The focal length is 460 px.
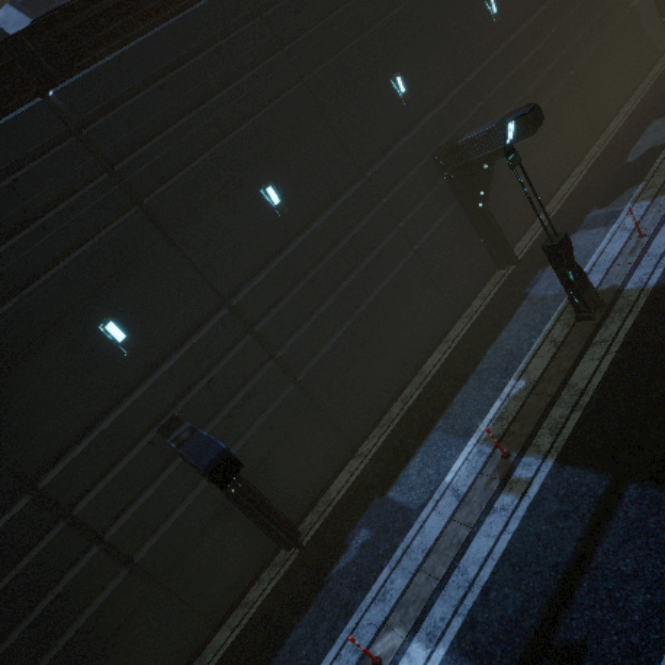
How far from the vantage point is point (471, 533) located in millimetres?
9626

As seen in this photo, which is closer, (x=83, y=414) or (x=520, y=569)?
(x=520, y=569)

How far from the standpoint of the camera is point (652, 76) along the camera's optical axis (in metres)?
22.9

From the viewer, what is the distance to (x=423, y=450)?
1239cm

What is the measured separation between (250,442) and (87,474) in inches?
153

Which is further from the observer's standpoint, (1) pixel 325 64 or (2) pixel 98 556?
(1) pixel 325 64

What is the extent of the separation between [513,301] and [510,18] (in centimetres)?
1145

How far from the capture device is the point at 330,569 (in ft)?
36.5

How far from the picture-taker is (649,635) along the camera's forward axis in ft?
21.8

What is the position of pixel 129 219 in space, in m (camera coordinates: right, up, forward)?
(-4.71, 2.60, 10.72)

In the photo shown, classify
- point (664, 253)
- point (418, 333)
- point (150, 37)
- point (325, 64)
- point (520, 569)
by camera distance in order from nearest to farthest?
point (520, 569)
point (150, 37)
point (664, 253)
point (325, 64)
point (418, 333)

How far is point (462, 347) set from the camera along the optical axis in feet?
49.2

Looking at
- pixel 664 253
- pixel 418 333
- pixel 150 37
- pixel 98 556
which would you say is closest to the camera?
pixel 98 556

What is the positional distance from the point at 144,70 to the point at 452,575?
13.0 meters

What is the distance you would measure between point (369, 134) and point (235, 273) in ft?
20.9

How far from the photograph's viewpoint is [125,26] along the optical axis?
1137 centimetres

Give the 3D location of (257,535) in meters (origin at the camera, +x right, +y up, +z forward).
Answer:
(-2.05, -5.54, 12.55)

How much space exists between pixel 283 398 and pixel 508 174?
12490 mm

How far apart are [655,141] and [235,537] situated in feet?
65.7

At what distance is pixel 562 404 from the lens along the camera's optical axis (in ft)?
35.4

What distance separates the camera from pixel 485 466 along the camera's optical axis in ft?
35.3

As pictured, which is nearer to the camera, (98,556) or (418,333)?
(98,556)

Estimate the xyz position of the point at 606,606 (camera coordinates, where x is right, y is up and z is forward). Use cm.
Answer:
(423, -424, 722)
